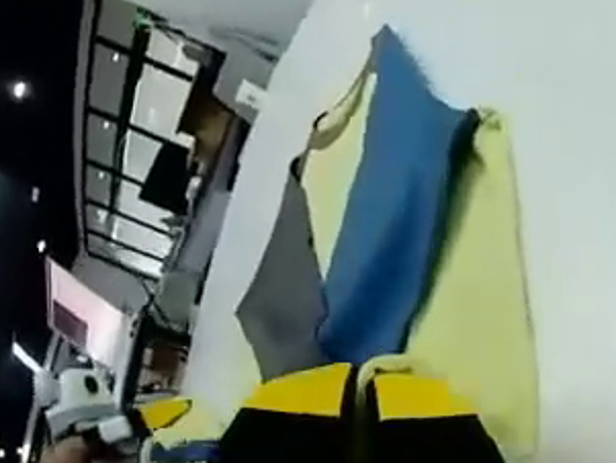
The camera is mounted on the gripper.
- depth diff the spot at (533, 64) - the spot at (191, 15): -2497 mm.
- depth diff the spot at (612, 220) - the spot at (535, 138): -49 mm.
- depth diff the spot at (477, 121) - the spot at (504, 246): 38 mm.
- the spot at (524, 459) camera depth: 117 mm.
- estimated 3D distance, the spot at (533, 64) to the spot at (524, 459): 171 mm.
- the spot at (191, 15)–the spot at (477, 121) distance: 3002 mm.
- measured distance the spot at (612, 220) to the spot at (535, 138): 61 mm.
